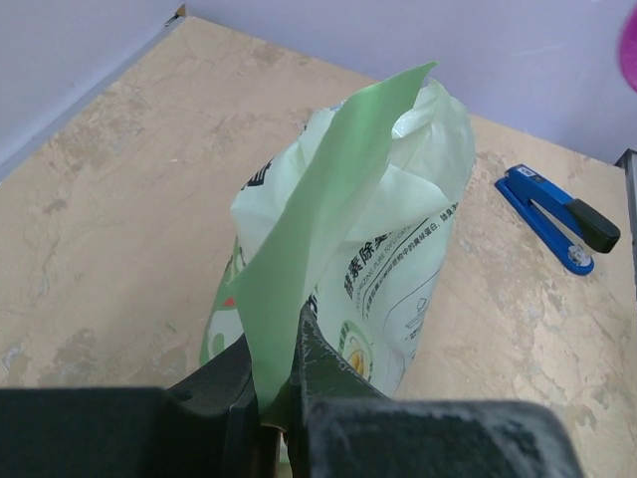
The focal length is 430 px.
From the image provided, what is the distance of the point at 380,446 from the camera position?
0.031 metres

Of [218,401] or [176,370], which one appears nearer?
[218,401]

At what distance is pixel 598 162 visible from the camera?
2.056ft

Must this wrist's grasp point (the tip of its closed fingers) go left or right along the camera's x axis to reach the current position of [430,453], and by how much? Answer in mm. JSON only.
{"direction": "right", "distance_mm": 19}

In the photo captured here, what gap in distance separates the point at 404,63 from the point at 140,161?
0.415 m

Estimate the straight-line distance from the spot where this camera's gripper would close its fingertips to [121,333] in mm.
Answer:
291

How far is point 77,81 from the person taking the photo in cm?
54.0

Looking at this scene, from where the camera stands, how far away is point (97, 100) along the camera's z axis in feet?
1.777

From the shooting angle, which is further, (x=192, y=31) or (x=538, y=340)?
(x=192, y=31)

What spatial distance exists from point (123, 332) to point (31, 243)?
139 millimetres

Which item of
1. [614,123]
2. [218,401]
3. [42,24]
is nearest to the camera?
[218,401]

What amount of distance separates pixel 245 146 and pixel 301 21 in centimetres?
26.4

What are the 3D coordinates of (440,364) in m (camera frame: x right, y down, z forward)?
(0.117, 0.121, 0.411)

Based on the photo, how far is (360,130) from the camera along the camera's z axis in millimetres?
124

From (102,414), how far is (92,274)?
16.77 inches

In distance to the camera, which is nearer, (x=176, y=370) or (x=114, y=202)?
(x=176, y=370)

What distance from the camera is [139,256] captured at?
425mm

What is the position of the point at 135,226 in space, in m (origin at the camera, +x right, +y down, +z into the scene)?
(-0.192, -0.013, 0.444)

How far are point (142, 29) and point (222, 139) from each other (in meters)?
0.252

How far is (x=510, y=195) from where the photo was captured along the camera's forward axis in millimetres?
548

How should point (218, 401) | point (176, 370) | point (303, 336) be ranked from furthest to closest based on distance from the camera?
point (176, 370)
point (303, 336)
point (218, 401)

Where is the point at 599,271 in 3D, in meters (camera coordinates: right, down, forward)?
(0.333, 0.039, 0.509)

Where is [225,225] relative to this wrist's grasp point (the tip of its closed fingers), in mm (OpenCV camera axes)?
(-91, -41, 314)

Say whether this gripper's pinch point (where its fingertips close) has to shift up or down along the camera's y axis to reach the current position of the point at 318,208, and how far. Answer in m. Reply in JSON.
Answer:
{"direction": "up", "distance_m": 0.034}

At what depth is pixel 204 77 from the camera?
598mm

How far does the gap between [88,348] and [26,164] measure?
0.785 feet

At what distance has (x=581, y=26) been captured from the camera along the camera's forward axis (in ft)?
1.780
